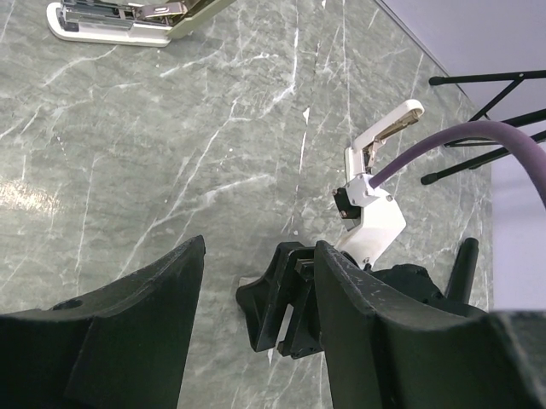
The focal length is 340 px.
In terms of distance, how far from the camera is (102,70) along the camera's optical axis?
0.986 ft

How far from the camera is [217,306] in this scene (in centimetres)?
33.8

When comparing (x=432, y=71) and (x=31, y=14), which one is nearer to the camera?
(x=31, y=14)

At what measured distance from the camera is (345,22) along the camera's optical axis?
53.3cm

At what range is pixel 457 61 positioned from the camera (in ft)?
2.410

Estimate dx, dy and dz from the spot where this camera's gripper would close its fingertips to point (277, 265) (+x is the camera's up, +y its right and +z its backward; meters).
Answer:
(-0.029, 0.011, -0.115)

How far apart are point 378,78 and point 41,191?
519 mm

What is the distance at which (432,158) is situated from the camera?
0.645 meters

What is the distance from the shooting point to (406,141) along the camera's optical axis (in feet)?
1.952

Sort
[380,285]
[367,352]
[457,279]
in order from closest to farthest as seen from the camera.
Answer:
[367,352] < [380,285] < [457,279]

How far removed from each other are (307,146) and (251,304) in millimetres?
225

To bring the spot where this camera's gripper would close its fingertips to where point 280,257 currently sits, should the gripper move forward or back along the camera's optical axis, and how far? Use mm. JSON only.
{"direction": "forward", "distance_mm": 111}

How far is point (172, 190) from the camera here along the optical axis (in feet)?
1.069

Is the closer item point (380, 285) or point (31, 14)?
point (380, 285)

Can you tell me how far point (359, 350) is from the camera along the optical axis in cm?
7.4

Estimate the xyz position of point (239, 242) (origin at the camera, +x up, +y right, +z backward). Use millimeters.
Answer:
(-39, -35, -364)

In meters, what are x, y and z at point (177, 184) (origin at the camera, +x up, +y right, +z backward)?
(0.022, -0.094, -0.330)

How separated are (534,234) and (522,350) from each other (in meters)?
0.908

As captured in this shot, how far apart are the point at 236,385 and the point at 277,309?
0.130 m

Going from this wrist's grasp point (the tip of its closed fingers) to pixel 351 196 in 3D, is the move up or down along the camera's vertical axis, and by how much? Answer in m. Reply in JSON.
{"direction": "up", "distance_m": 0.025}

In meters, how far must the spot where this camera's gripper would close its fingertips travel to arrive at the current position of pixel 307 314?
0.133

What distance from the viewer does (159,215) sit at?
31.5cm

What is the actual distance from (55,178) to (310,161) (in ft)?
0.953

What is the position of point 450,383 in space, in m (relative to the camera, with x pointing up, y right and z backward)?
(-0.023, 0.024, -0.044)

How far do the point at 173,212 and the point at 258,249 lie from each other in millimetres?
106

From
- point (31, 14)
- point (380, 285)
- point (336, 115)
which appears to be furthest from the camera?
point (336, 115)

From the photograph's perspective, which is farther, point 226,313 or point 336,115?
point 336,115
